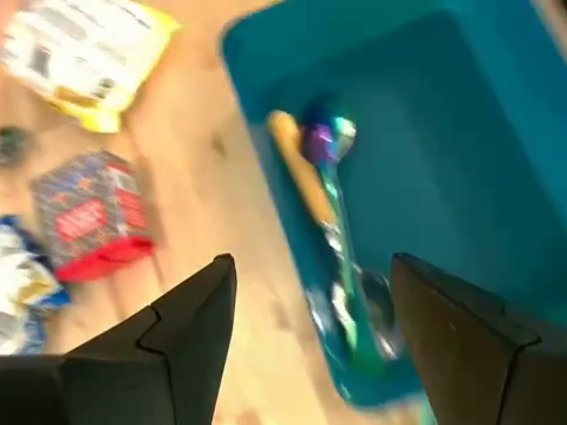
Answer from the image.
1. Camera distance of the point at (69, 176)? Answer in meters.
0.286
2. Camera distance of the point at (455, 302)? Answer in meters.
0.080
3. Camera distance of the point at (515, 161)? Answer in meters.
0.271
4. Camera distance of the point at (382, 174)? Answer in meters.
0.287
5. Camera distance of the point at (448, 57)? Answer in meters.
0.292
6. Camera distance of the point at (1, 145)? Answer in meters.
0.357
